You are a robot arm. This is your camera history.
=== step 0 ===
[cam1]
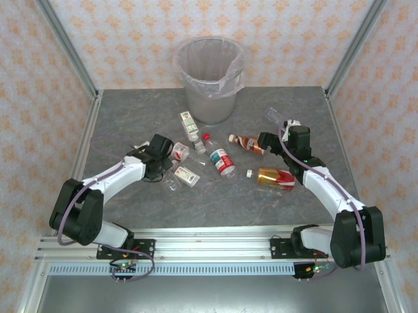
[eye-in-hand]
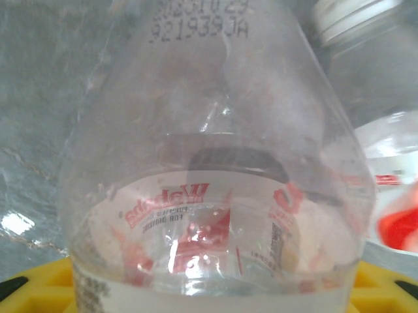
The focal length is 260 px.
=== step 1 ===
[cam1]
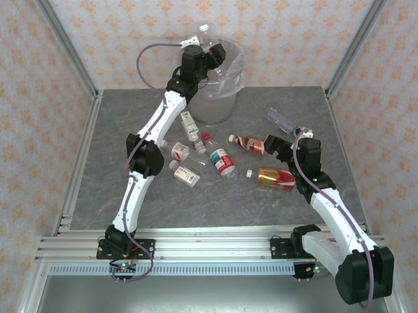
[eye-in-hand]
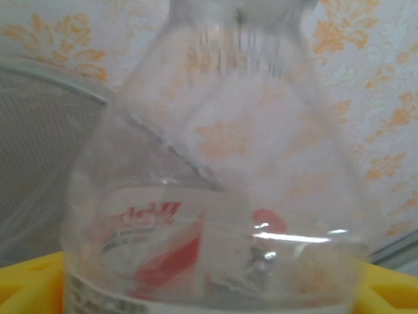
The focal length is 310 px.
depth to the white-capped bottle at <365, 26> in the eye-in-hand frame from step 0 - 10.5 cm
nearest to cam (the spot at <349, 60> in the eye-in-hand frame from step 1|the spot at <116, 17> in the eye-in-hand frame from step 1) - the spot at <116, 17> in the eye-in-hand frame from step 1
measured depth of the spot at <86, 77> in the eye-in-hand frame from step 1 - 18.7 cm
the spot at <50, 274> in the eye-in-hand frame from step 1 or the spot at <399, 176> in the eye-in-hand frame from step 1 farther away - the spot at <399, 176> in the eye-in-hand frame from step 1
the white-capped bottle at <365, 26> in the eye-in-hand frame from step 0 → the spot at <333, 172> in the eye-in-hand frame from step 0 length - 7.9 cm
